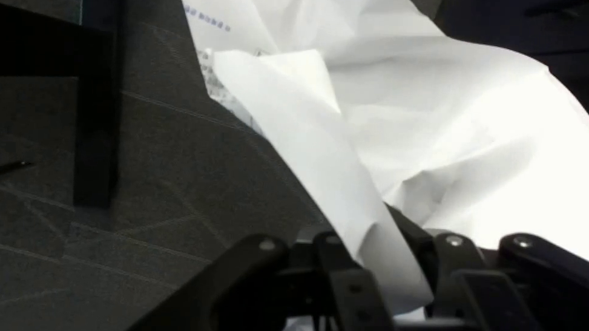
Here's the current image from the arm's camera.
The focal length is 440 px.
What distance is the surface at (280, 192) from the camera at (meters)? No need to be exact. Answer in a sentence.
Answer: Measured from the camera, the surface at (280, 192) is 0.94 meters away.
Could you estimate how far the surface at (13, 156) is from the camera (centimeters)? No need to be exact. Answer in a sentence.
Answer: Relative to the camera, the surface at (13, 156) sits at a depth of 89 centimeters.
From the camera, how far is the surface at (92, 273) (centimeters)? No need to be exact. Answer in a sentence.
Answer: From the viewpoint of this photo, the surface at (92, 273) is 96 centimeters away.
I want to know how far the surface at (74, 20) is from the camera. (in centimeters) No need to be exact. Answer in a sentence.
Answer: Measured from the camera, the surface at (74, 20) is 84 centimeters away.
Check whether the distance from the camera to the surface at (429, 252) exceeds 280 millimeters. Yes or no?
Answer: no
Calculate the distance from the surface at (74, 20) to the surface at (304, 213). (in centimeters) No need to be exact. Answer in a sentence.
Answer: The distance of the surface at (74, 20) from the surface at (304, 213) is about 60 centimeters.
